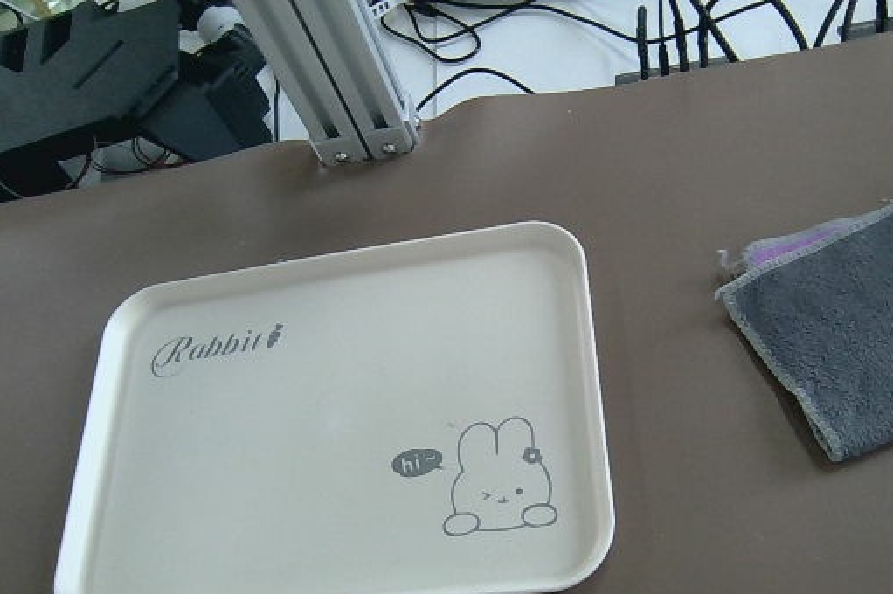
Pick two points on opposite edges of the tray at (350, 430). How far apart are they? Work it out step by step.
Actual span ~ 30.7 cm
Edges: (81, 450), (600, 401)
Span in the image = sqrt((600 - 81)**2 + (450 - 401)**2) = 521 px
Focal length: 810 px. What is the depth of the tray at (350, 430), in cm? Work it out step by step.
Distance from the camera = focal length * actual span / span in the image = 810 * 30.7 / 521 = 47.7 cm
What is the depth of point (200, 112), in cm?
61.5
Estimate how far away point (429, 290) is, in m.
0.487
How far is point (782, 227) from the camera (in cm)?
45.7
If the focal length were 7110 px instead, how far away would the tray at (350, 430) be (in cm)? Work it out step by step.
Distance from the camera = focal length * actual span / span in the image = 7110 * 30.7 / 521 = 419.0 cm
